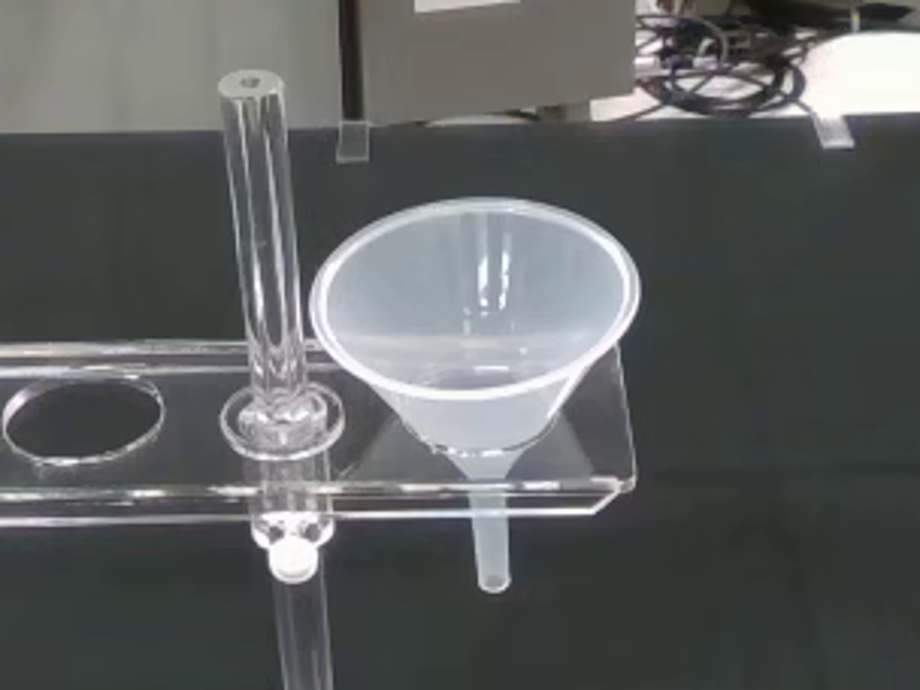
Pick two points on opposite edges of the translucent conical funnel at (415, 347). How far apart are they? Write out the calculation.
True size ≈ 7.5 cm
Edge pixels: (309, 297), (561, 416)
Apparent size = √((561 - 309)² + (416 - 297)²) = 279 px
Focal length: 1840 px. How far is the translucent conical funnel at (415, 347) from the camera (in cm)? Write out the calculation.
Depth = focal length × true size / apparent size = 1840 × 7.5 / 279 = 49.5 cm
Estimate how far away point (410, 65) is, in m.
1.730
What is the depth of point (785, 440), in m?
0.823
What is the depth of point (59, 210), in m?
0.975
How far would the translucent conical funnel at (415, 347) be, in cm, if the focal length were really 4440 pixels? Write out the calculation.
Depth = focal length × true size / apparent size = 4440 × 7.5 / 279 = 119.4 cm
